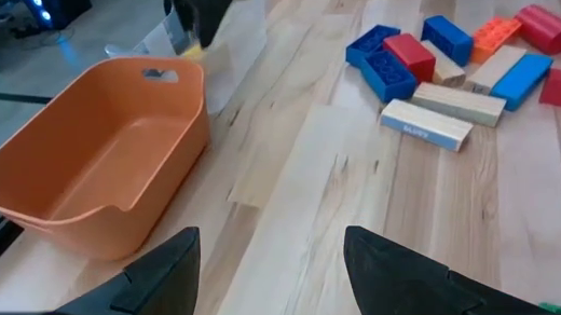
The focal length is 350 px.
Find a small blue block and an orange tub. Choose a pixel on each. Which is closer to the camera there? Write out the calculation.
Small blue block: pixel (520, 81), depth ≈ 32.9 cm
Orange tub: pixel (86, 173), depth ≈ 37.8 cm
Compare the depths: 32.9 < 37.8
Closer to the camera: small blue block
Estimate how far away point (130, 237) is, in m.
0.28
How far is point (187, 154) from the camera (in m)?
0.34
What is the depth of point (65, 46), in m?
2.71
